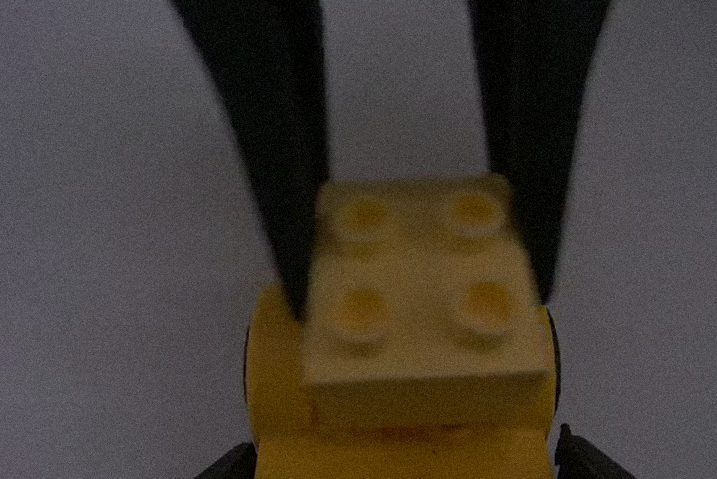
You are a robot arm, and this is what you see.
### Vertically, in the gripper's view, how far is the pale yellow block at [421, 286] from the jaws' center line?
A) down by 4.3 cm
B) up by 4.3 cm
B

